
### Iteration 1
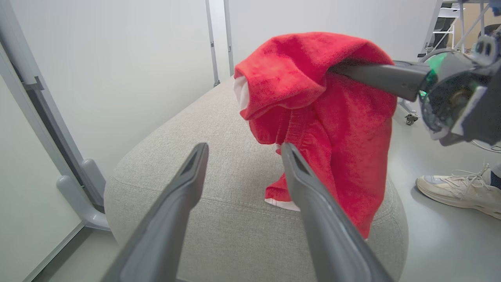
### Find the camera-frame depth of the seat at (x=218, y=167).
328mm

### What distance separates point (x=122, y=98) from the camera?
689mm


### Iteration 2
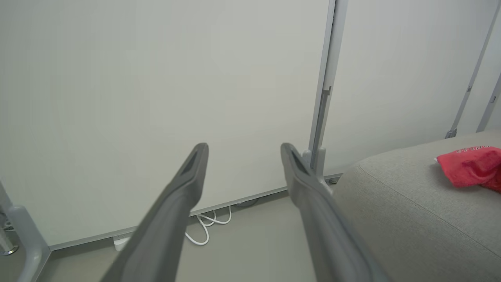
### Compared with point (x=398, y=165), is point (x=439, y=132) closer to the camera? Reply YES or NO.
NO

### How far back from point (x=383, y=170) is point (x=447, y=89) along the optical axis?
593mm

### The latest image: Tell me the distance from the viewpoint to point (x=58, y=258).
586mm

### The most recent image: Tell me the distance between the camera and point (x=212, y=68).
550mm

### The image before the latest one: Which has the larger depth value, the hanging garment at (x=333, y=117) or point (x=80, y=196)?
Point (x=80, y=196)

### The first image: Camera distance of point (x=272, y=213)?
272mm

